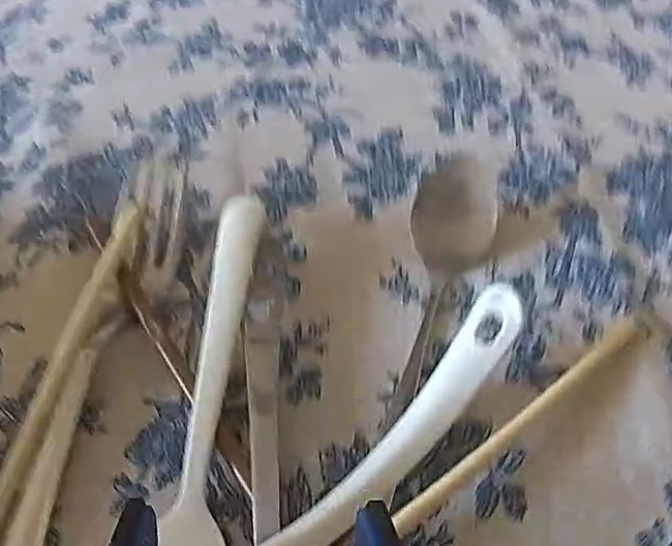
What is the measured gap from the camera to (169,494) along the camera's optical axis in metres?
0.15

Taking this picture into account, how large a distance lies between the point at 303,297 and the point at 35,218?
4.45 inches

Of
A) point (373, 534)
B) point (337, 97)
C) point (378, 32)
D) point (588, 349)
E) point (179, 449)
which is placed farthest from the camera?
point (378, 32)

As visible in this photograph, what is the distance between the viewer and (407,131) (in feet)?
0.85

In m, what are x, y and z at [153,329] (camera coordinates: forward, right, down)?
(0.192, -0.057, 0.017)

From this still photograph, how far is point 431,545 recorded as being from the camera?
147mm

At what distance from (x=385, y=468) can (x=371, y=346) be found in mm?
43

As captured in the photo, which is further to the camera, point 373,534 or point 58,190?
point 58,190

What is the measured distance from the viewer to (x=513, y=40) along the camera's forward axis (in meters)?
0.32

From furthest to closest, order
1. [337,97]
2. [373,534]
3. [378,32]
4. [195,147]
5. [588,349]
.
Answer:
[378,32] > [337,97] > [195,147] > [588,349] > [373,534]

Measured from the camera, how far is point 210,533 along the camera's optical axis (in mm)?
147

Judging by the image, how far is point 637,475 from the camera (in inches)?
6.26

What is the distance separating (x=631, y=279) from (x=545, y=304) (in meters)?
0.04

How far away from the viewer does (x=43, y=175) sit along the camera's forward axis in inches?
9.68

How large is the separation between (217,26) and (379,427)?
0.25 meters

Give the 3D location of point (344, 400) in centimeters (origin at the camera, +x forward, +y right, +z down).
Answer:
(17.6, 0.3, 3.5)

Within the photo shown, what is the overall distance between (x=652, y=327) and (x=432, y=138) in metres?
0.12

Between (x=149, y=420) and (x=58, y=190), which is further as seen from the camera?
(x=58, y=190)

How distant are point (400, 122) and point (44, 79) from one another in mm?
186

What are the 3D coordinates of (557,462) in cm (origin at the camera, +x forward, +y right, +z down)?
(16.2, 6.2, 5.0)

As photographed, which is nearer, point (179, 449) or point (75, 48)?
point (179, 449)

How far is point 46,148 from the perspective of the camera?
258 millimetres

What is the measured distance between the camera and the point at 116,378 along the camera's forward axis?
7.08 inches
